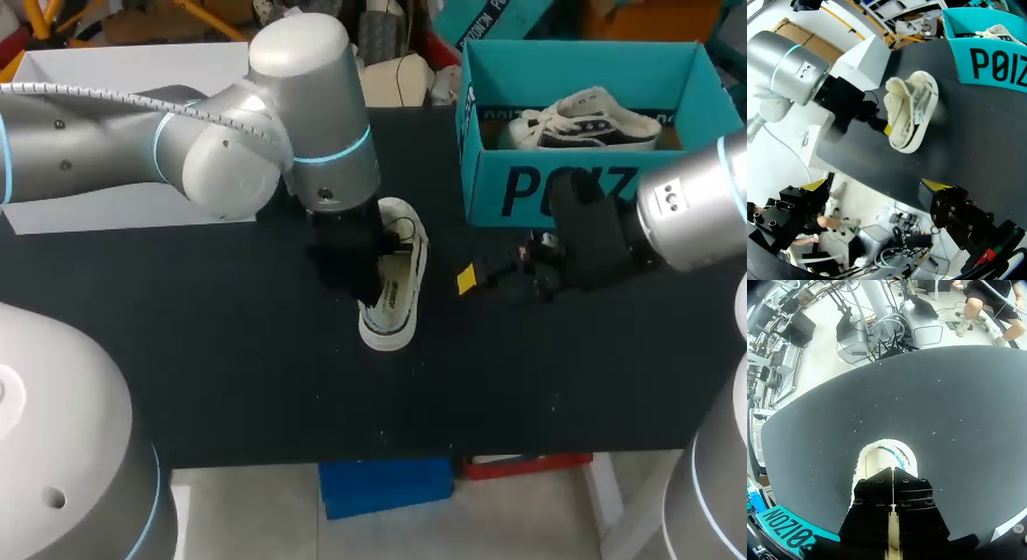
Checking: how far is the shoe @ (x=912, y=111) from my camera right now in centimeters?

Roughly 27.0 cm

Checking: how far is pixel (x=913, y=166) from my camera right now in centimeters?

Roughly 31.6 cm

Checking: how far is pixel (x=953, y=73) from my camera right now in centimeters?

Roughly 32.0 cm

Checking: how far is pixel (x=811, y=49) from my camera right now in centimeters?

Roughly 101.8 cm

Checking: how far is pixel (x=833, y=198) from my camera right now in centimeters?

Roughly 151.8 cm

